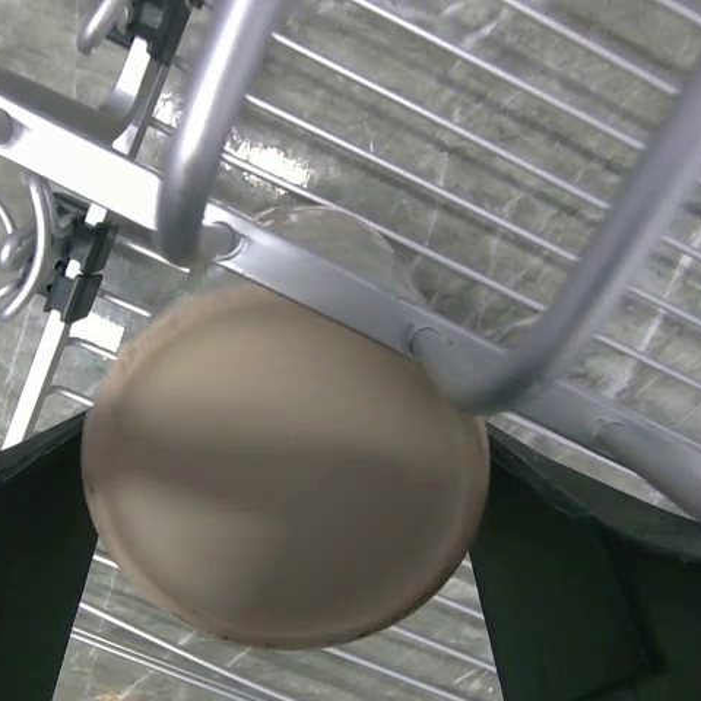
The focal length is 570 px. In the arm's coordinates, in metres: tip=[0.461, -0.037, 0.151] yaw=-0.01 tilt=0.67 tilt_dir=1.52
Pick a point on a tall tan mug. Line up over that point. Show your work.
Tall tan mug: at (285, 478)
Where the gripper would land: (284, 422)
Gap right in the image ≈ 0.001 m
Gap up in the image ≈ 0.006 m (measured parallel to the ground, though from here the point appears below the landing spot)
Image right, in the arm's axes = (cos(yaw), sin(yaw)) = (cos(-0.01), sin(-0.01)) = (1.000, -0.010)
Image up, in the arm's axes = (-sin(yaw), cos(yaw)) = (0.010, 1.000)
Move = gap right * image right + gap up * image up = 0.001 * (1.000, -0.010) + 0.006 * (0.010, 1.000) = (0.001, 0.006) m
Target = tip + move = (0.461, -0.037) + (0.001, 0.006) = (0.462, -0.031) m
Distance to move = sqrt(0.001^2 + 0.006^2) = 0.006 m
Already lined up (within 0.02 m)? 0.006 < 0.02, so yes
